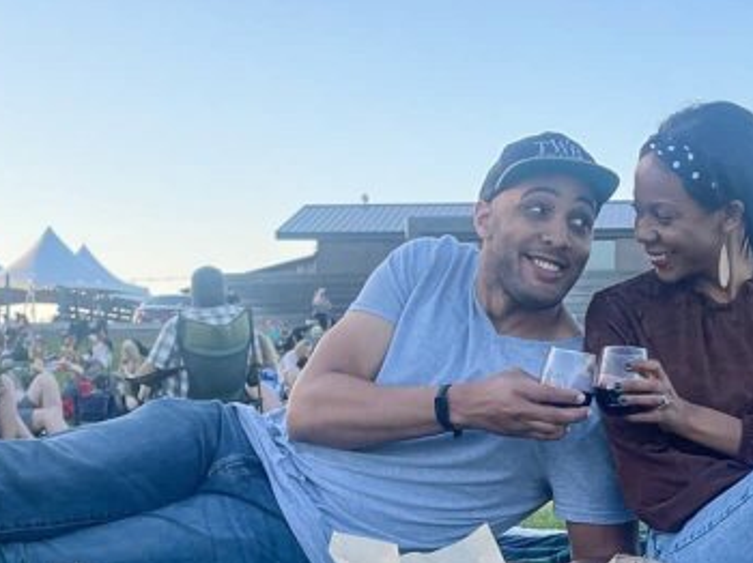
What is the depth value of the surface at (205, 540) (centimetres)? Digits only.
231.8

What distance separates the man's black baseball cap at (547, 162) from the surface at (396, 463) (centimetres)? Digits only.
52.7

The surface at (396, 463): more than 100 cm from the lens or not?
yes

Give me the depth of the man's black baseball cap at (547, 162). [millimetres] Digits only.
2090

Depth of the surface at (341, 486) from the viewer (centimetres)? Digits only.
231.3

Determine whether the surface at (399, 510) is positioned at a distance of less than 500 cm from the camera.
yes

